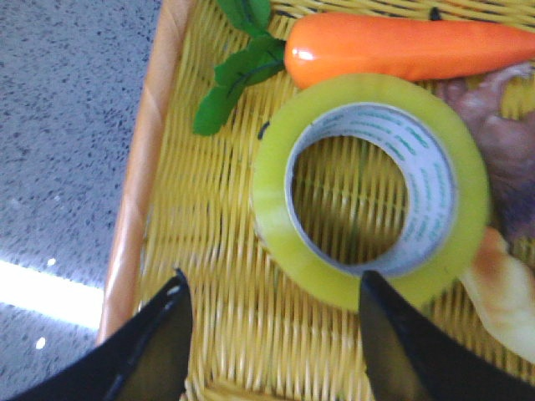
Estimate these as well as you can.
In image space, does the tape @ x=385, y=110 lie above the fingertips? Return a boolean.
true
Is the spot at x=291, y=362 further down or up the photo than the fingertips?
down
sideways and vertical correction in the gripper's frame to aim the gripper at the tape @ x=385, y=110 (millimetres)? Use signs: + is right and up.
55, 39
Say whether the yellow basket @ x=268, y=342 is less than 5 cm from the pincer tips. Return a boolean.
false
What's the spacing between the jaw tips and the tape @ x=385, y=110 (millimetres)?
117
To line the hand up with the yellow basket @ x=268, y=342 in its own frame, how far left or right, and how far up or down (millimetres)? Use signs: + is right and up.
-1, -84
